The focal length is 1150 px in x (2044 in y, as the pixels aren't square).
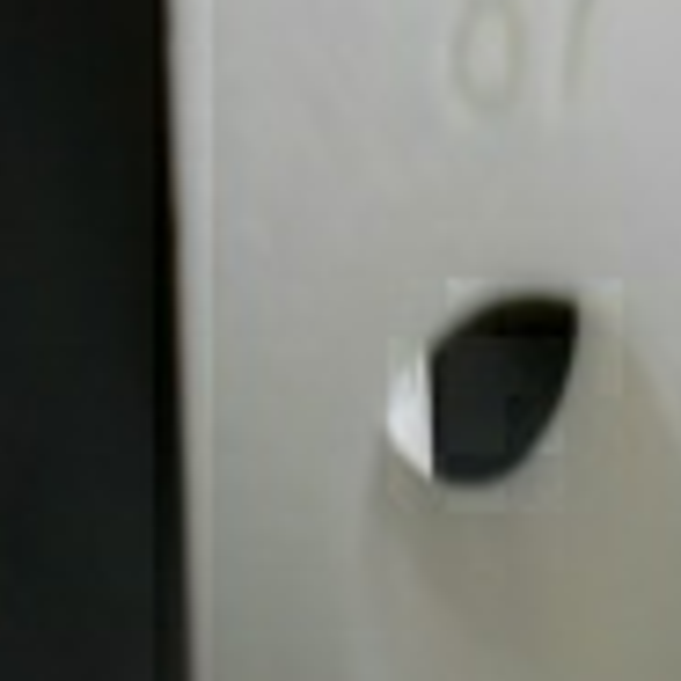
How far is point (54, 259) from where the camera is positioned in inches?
8.49

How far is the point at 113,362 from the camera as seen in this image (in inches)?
8.60

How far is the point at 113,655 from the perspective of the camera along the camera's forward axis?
22.6 cm

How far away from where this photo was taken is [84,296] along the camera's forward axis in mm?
217

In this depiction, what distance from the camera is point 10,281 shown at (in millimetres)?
216

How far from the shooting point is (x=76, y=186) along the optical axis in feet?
0.702

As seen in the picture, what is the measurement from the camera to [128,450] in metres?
0.221

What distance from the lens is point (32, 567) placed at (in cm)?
22.3

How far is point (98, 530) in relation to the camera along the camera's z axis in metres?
0.223

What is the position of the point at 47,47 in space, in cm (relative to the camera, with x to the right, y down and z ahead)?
(-5.2, -2.9, 21.1)

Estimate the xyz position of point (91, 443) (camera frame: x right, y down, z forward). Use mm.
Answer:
(-47, 11, 220)

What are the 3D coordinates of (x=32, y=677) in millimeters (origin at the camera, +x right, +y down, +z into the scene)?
(-59, 37, 226)
